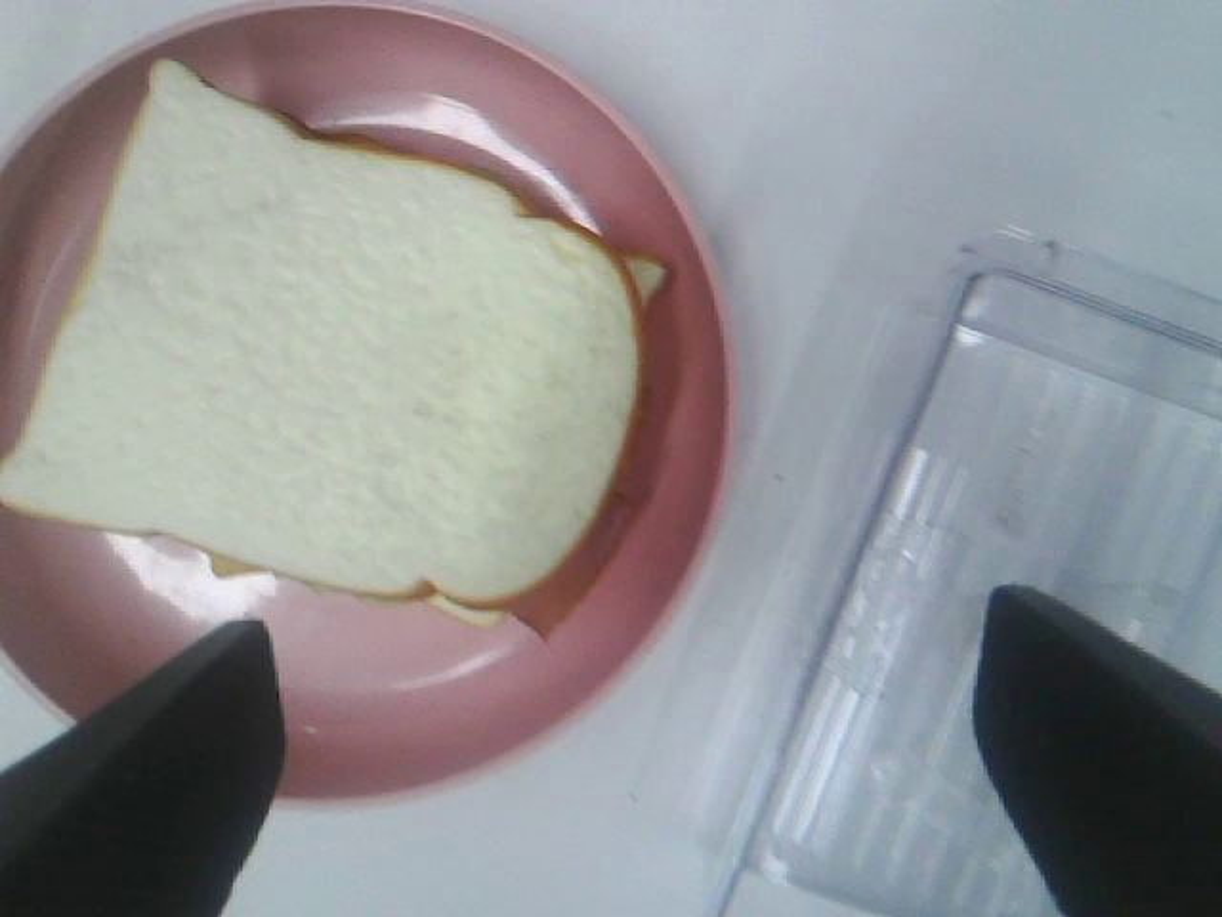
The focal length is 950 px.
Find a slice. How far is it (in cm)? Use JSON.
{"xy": [337, 371], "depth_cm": 24.6}
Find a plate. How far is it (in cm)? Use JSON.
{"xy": [405, 696], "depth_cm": 26.9}
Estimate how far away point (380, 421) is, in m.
0.246
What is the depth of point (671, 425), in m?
0.266
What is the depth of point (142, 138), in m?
0.244
